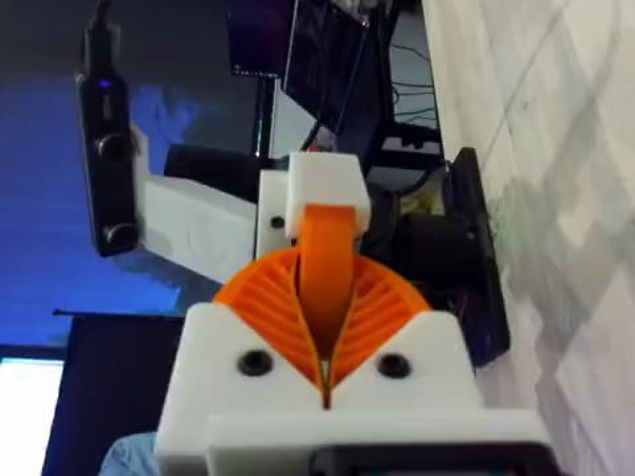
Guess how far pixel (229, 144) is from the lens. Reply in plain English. The z-distance from the camera to pixel (229, 144) is 2629mm.
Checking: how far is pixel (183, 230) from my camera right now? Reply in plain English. The depth of pixel (183, 230) is 311mm.
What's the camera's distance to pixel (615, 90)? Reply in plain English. The camera sees pixel (615, 90) at a depth of 279mm.
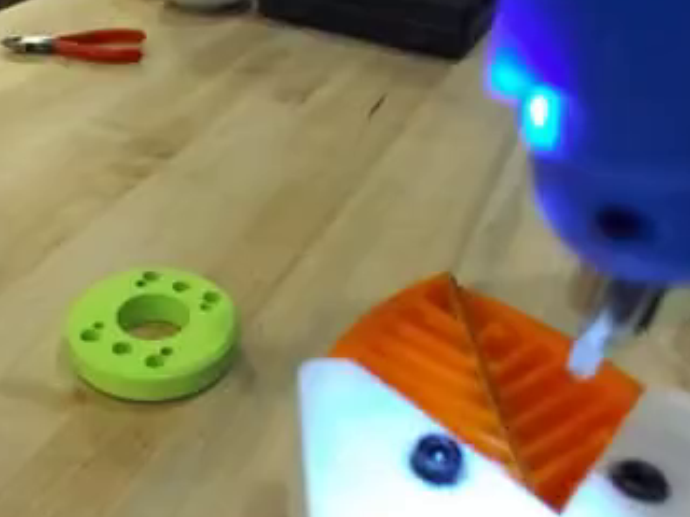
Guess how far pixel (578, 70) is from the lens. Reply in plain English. The z-distance from the camera to pixel (578, 70) is 79mm.
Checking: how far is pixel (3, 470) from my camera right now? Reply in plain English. The depth of pixel (3, 470) is 335mm.
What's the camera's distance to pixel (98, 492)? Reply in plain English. The camera sees pixel (98, 492) at a depth of 333mm.
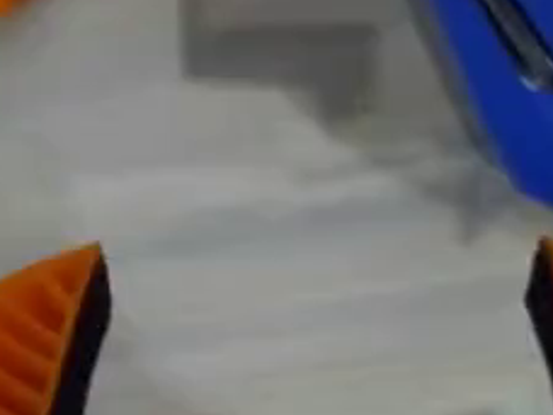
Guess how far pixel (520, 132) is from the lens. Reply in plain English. The z-distance from the camera to pixel (520, 132) is 298mm.
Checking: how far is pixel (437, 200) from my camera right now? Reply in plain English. The depth of pixel (437, 200) is 357mm.
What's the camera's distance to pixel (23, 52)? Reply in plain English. The camera sees pixel (23, 52) at a depth of 344mm.
